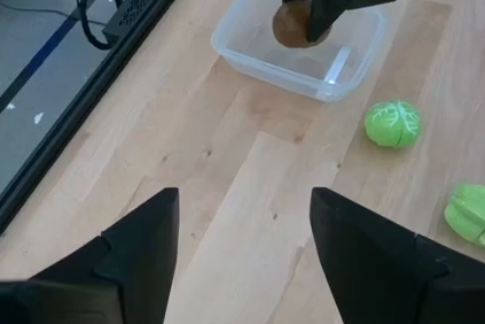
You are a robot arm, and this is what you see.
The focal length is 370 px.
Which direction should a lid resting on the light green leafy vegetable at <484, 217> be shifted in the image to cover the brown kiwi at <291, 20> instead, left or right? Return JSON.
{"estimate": "left"}
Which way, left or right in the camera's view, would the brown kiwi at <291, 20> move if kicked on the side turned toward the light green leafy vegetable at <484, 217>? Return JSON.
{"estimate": "left"}
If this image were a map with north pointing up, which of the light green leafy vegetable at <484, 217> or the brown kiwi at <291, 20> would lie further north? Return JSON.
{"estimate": "the brown kiwi"}
